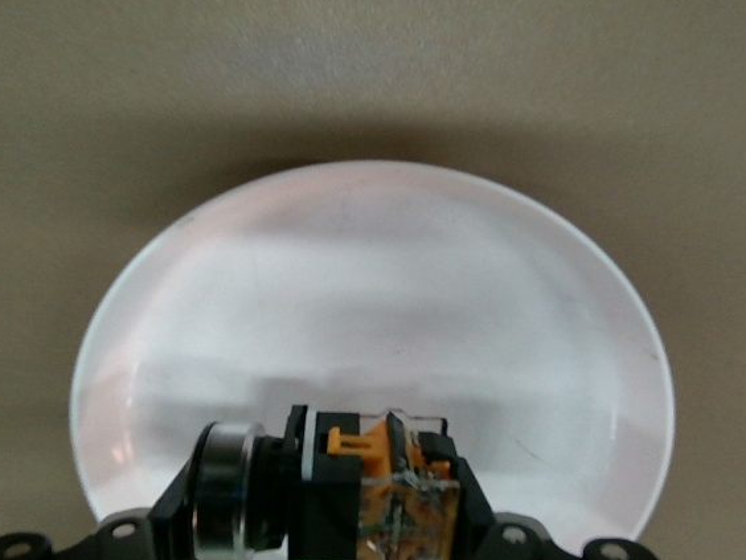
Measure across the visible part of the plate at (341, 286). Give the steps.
Real size: about 16.6 cm
Edge pixels: (89, 329), (668, 369)
Size in pixels = sqrt((668 - 89)^2 + (369 - 329)^2) = 580 px
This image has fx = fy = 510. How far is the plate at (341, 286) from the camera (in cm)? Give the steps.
Depth = focal length * real size / size in pixels = 510 * 16.6 / 580 = 14.6 cm
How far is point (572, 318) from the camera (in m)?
0.160
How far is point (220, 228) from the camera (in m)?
0.145
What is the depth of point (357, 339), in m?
0.165
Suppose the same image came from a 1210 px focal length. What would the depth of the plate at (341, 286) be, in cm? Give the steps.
Depth = focal length * real size / size in pixels = 1210 * 16.6 / 580 = 34.6 cm
